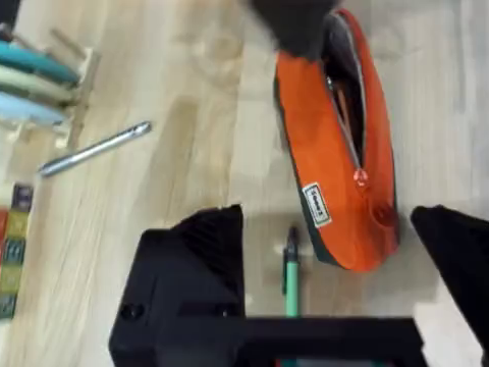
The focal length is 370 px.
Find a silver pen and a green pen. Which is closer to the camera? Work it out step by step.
Silver pen: pixel (95, 150), depth ≈ 42.0 cm
Green pen: pixel (290, 280), depth ≈ 34.8 cm
Comparison: 34.8 < 42.0
Closer to the camera: green pen
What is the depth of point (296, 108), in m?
0.322
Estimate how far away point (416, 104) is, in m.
0.368
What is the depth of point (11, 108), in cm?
35.0
